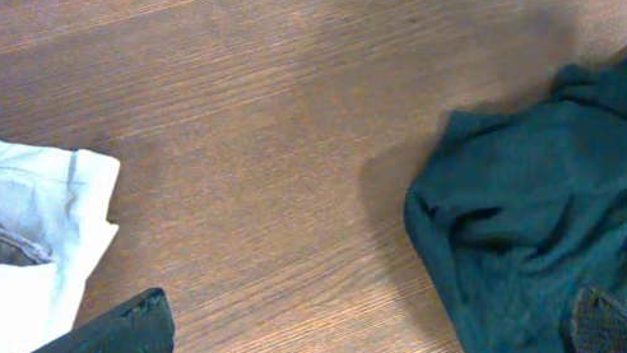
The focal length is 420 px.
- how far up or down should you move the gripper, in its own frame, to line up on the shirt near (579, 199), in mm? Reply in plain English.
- The up/down move of the end effector in its own frame that lines it up with the shirt near (579, 199) is 104 millimetres down.
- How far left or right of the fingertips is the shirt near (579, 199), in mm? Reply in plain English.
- I need to move sideways to line up with the shirt near (579, 199), and the move is 167 millimetres to the right.
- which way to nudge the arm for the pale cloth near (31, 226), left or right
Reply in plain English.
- To grasp the pale cloth near (31, 226), the jaws have to slide left.
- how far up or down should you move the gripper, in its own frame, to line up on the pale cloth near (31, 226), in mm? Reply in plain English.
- For the arm to point straight at the pale cloth near (31, 226), its up/down shift in the gripper frame is 87 millimetres down.
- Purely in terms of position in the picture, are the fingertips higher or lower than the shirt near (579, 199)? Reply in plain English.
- In the picture, the fingertips appear lower than the shirt near (579, 199).
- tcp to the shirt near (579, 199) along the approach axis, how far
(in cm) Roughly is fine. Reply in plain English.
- In the pointing direction, the distance still to close between the jaws and the shirt near (579, 199) is 22 centimetres.
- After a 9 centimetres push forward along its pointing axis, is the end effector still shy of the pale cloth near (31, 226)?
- yes
